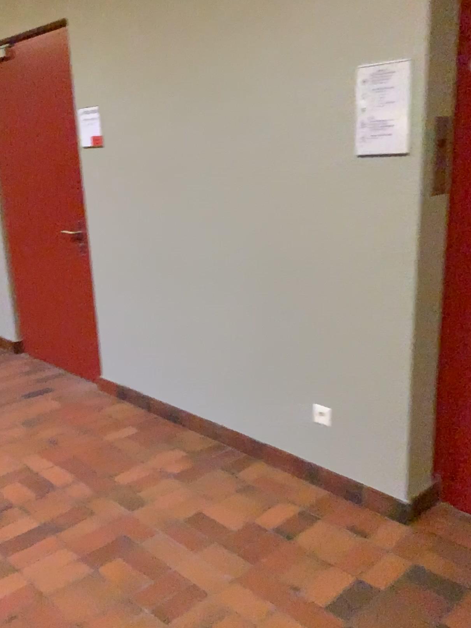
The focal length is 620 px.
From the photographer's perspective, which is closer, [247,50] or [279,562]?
[279,562]

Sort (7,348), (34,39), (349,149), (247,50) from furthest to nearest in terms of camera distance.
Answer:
1. (7,348)
2. (34,39)
3. (247,50)
4. (349,149)

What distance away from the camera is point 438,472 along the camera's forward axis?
2542 millimetres

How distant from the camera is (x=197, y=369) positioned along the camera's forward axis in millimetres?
3226

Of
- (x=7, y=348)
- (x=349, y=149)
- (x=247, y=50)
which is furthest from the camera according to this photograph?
(x=7, y=348)

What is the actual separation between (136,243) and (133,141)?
538 millimetres

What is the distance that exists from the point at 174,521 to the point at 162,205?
1548 millimetres

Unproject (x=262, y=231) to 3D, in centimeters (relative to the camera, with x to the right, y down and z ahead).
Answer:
(12, -36, 272)

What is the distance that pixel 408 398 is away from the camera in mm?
2354

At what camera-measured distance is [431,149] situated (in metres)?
2.17

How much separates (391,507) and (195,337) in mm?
1260

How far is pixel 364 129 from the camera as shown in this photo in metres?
2.24

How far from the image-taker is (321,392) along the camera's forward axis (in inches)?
105

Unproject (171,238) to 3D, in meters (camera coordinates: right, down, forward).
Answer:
(-0.33, -0.39, 3.17)

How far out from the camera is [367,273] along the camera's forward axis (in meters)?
2.37

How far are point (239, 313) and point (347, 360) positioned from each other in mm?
618

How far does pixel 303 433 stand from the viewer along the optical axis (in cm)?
278

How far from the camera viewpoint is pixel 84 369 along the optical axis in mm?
4129

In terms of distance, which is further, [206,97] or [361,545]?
[206,97]

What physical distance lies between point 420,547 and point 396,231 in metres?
1.16

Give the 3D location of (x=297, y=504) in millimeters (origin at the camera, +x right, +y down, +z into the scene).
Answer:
(259, 795, 2602)

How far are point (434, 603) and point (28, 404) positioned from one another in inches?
102
